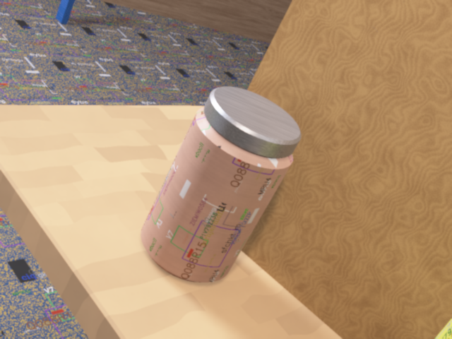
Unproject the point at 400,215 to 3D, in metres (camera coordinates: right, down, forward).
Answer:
(0.124, 0.033, 0.464)

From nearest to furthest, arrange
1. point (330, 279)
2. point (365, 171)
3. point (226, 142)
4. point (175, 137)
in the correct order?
point (226, 142) → point (365, 171) → point (330, 279) → point (175, 137)

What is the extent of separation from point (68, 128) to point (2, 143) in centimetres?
7.5

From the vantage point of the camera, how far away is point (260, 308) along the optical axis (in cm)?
49.5

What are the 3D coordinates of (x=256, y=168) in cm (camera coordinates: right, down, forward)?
(2.0, -0.1, 43.1)

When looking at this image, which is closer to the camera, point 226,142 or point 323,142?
point 226,142

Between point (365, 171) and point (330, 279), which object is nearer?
point (365, 171)

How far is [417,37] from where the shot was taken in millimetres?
435

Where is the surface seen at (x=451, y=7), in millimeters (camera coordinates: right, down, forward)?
(145, -104, 420)

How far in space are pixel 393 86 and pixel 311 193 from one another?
10.3 cm

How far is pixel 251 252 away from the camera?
1.779 ft

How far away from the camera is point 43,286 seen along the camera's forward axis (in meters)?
1.581

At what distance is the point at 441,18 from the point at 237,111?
146mm

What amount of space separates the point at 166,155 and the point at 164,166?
0.021 metres

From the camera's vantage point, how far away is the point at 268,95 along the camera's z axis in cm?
50.7

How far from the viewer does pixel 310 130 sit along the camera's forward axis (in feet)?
1.613

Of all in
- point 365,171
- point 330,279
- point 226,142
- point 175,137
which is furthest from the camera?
point 175,137

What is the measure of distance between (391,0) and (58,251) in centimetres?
28.5

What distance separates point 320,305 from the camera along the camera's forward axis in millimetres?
514

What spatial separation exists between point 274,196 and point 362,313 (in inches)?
4.41

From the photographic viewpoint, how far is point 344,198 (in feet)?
1.595

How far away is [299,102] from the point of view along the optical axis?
493 mm

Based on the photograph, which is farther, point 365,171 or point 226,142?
point 365,171
